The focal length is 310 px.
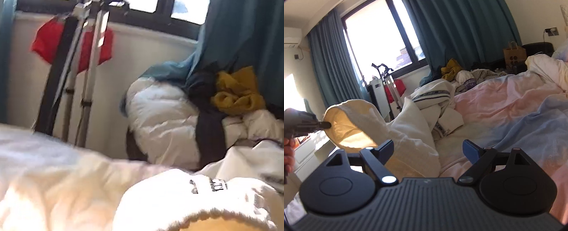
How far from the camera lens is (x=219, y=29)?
1406 mm

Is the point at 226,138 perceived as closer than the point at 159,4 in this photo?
Yes

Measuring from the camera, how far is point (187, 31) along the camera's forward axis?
1.638 metres

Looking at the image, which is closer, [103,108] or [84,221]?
[84,221]

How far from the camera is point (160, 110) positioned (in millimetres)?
1142

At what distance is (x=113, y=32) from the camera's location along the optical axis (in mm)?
1502

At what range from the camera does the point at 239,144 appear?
3.649 ft

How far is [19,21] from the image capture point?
1.523m

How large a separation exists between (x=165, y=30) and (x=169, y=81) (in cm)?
40.6

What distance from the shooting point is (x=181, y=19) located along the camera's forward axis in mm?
1630

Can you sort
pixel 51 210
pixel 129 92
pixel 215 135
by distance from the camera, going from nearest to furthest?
pixel 51 210 → pixel 215 135 → pixel 129 92

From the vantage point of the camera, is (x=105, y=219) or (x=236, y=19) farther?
(x=236, y=19)

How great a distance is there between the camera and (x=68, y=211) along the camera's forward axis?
39.8cm

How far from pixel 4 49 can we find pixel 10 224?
1.374 m

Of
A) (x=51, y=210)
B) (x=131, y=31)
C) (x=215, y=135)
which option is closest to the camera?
(x=51, y=210)

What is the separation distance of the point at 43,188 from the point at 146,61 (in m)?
1.243

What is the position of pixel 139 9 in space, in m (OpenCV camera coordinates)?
(-0.014, -0.598, 1.658)

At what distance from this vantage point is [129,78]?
1601 millimetres

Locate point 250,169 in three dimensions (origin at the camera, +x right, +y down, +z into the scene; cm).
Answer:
(14.9, 7.0, 40.1)

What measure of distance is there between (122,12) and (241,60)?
2.194 ft

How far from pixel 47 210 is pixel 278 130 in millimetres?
958

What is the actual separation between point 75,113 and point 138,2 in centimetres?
71.4

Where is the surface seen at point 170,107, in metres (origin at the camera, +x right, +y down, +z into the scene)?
(0.106, -0.031, 1.161)
